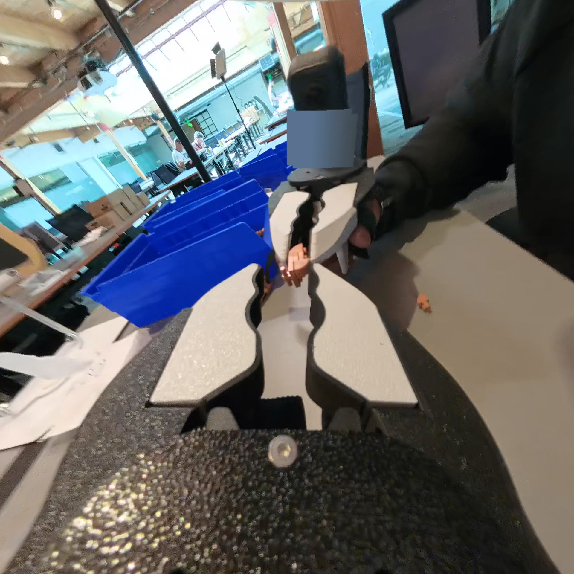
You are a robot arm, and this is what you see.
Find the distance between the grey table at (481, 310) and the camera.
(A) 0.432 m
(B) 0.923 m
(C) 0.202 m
(C) 0.202 m
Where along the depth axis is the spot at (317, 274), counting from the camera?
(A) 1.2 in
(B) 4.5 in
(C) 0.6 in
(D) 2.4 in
(B) 4.5 in
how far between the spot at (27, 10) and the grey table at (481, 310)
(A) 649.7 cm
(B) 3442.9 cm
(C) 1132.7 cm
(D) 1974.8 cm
(A) 649.7 cm
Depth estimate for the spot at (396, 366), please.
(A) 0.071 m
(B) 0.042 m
(A) 0.071 m
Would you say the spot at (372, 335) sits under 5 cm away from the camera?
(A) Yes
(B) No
(B) No
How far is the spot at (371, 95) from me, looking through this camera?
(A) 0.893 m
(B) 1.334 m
(B) 1.334 m
